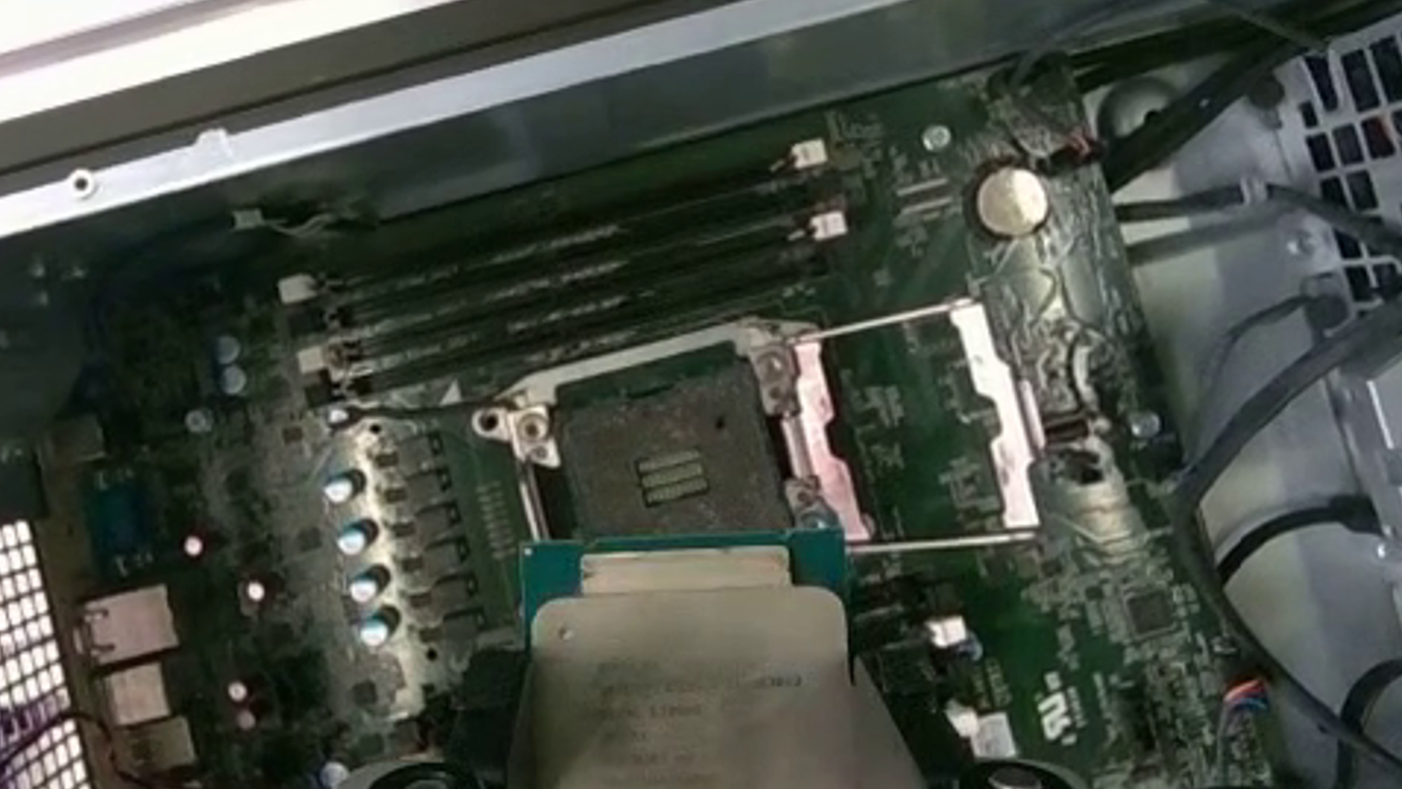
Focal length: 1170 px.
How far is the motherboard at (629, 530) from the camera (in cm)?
32.0
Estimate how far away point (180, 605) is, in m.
0.313
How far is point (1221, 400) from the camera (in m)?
0.344
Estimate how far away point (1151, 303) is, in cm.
34.7
